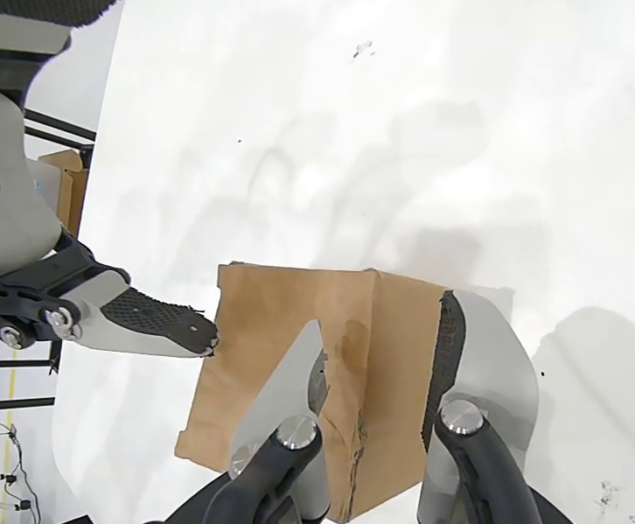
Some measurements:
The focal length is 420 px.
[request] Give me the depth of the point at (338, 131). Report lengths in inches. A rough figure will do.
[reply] I'd estimate 10 in.
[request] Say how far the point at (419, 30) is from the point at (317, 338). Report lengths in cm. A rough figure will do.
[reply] I'd say 19 cm.
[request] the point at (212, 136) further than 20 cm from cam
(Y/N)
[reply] Y
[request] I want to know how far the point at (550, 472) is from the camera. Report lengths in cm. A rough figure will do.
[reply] Its depth is about 15 cm.
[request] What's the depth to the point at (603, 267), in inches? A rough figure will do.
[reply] I'd say 6 in.
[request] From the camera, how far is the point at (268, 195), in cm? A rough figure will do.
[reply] About 30 cm from the camera.
